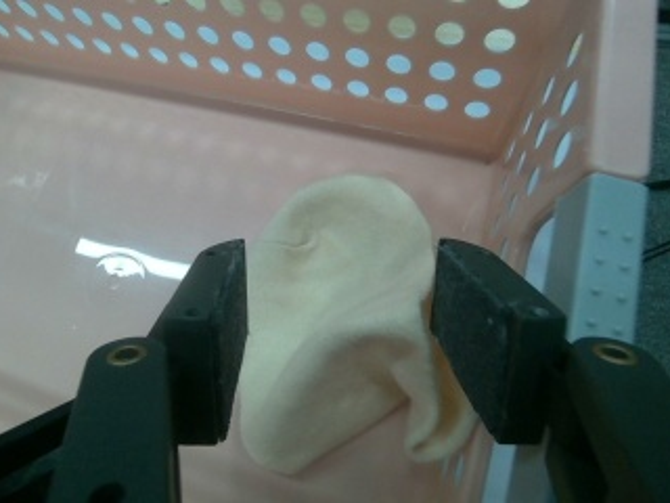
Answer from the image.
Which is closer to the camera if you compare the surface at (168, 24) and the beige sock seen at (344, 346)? I'd say the beige sock seen at (344, 346).
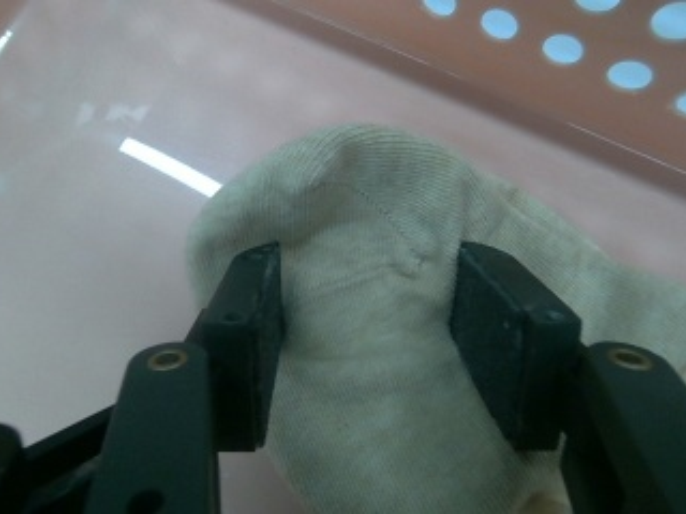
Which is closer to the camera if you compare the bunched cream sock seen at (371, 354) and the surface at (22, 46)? I'd say the bunched cream sock seen at (371, 354).
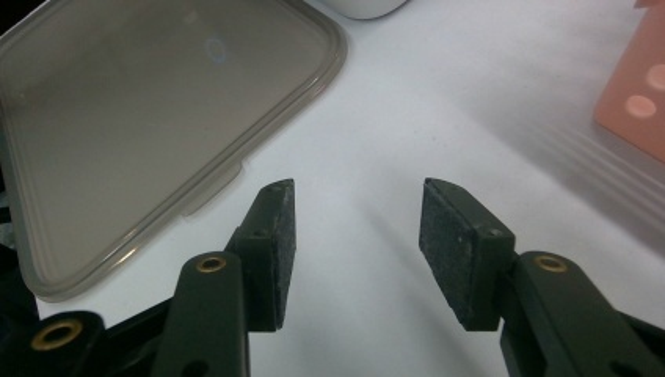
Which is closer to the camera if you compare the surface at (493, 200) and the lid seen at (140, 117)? I'd say the surface at (493, 200).
